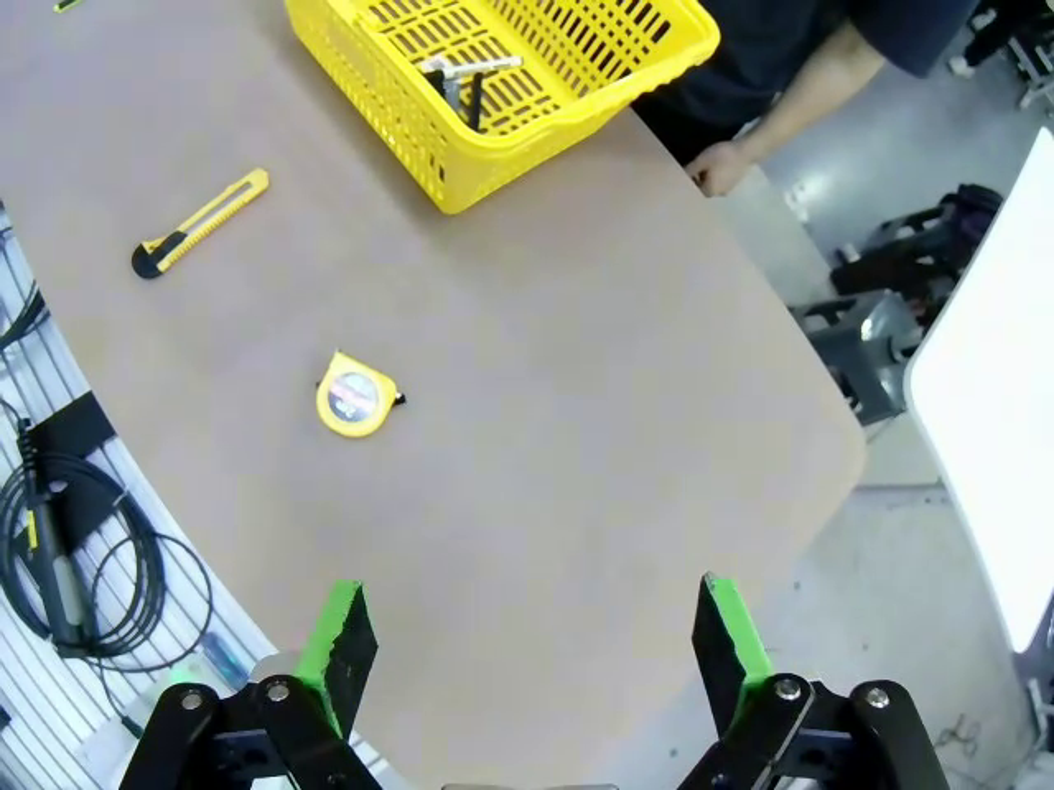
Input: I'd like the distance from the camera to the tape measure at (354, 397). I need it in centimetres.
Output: 45.7 centimetres
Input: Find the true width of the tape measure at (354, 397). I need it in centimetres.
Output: 5.9 centimetres
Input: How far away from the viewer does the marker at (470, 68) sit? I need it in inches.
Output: 20.0 inches
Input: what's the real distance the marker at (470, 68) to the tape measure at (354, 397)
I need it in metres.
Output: 0.332 metres
